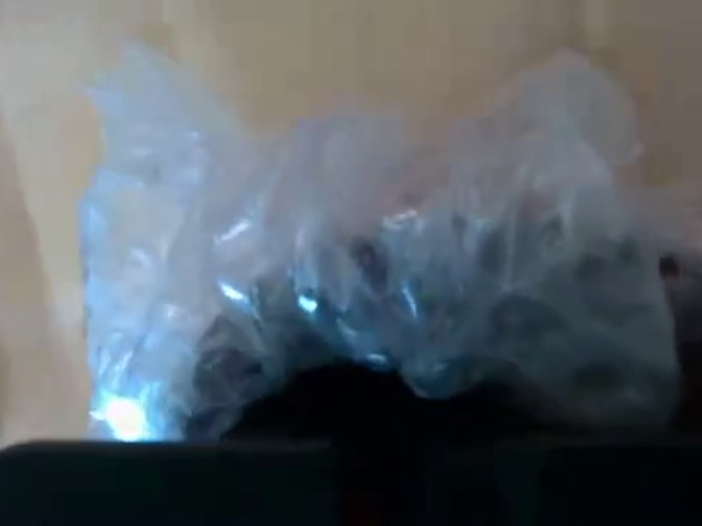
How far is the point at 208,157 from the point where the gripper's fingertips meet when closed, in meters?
0.090

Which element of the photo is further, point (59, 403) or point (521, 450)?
point (59, 403)

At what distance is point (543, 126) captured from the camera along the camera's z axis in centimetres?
14.0

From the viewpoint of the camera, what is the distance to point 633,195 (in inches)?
5.46

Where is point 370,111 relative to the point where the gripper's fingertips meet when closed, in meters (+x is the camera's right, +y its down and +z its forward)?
(0.006, -0.067, 0.043)

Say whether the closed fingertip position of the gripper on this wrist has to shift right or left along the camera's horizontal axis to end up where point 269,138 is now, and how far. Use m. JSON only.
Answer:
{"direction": "left", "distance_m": 0.028}

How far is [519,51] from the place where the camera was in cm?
13.9

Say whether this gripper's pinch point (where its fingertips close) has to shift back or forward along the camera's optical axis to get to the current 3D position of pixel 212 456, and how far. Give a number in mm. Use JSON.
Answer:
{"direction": "back", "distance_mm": 76}

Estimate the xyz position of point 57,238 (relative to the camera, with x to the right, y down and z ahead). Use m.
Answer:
(-0.127, -0.010, 0.193)

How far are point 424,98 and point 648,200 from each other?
0.226 ft

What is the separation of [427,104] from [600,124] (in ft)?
0.157

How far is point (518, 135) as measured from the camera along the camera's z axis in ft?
0.463

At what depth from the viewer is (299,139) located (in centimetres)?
15.9

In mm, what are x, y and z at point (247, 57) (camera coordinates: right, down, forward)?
(-35, -70, 158)

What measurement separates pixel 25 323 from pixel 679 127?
259 millimetres

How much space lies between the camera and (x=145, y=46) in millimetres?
166

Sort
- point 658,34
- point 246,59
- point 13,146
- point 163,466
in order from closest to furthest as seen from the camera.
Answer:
point 163,466 < point 658,34 < point 246,59 < point 13,146

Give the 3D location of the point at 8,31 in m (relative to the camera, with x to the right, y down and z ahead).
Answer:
(-0.139, -0.094, 0.178)

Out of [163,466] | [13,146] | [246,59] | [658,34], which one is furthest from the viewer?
[13,146]

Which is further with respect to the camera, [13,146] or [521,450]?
[13,146]

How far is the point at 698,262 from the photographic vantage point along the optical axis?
137mm

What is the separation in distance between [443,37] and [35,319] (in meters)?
0.206

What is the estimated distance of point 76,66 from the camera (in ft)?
0.572

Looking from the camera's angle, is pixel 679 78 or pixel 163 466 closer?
pixel 163 466

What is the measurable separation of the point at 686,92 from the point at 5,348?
0.925 feet

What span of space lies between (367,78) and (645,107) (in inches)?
3.05

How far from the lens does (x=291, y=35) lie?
15.4 cm
